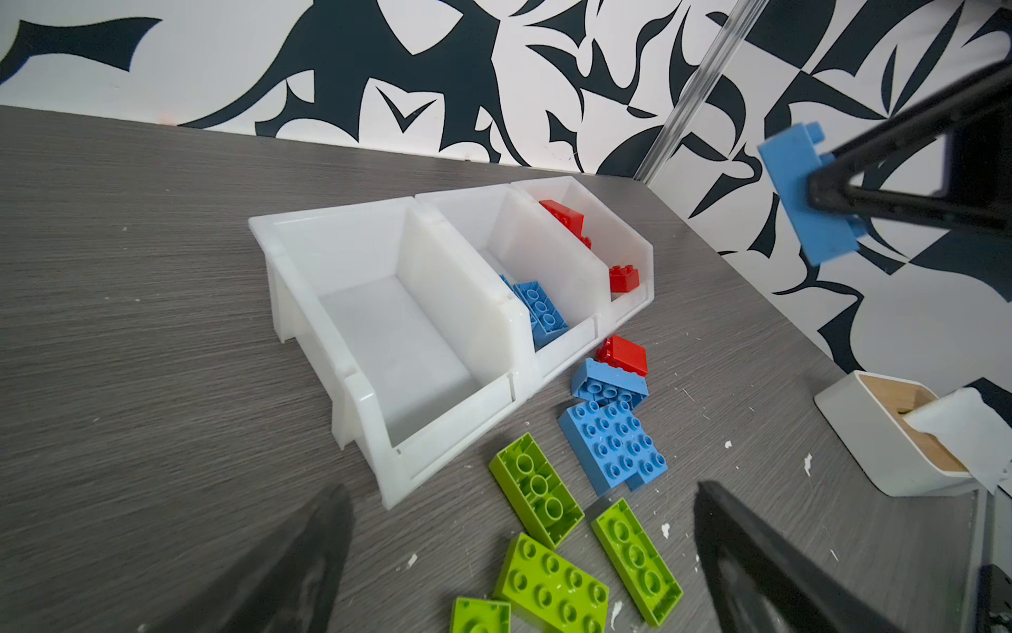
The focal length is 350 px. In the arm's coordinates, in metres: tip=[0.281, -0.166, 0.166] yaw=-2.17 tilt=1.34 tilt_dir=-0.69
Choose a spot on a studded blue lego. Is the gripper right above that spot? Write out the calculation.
Studded blue lego: pixel (827, 233)
Going straight down, the gripper lands at: (414, 624)
Offset right in the image ≈ 0.142 m
Offset up in the image ≈ 0.113 m
Image right, in the arm's axes = (cos(yaw), sin(yaw)) = (cos(-2.17), sin(-2.17)) = (-0.564, -0.826)
Image up, in the arm's axes = (-sin(yaw), cos(yaw)) = (0.826, -0.564)
Move = offset right × image right + offset up × image up = 0.142 × (-0.564, -0.826) + 0.113 × (0.826, -0.564) = (0.013, -0.181) m
Target = tip + move = (0.281, -0.166) + (0.013, -0.181) = (0.294, -0.347) m
Distance to move = √(0.013² + (-0.181)²) = 0.181 m
Lined up (within 0.02 m)? 0.181 ≥ 0.02, so no
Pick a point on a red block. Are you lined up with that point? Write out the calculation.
Red block: pixel (620, 352)
Going straight down, the gripper lands at: (414, 624)
Offset right in the image ≈ 0.157 m
Offset up in the image ≈ 0.196 m
Image right, in the arm's axes = (cos(yaw), sin(yaw)) = (cos(-2.17), sin(-2.17)) = (-0.564, -0.826)
Image up, in the arm's axes = (-sin(yaw), cos(yaw)) = (0.826, -0.564)
Move = offset right × image right + offset up × image up = 0.157 × (-0.564, -0.826) + 0.196 × (0.826, -0.564) = (0.073, -0.240) m
Target = tip + move = (0.281, -0.166) + (0.073, -0.240) = (0.354, -0.406) m
Distance to move = √(0.073² + (-0.240)²) = 0.251 m
Lined up (within 0.02 m)? 0.251 ≥ 0.02, so no
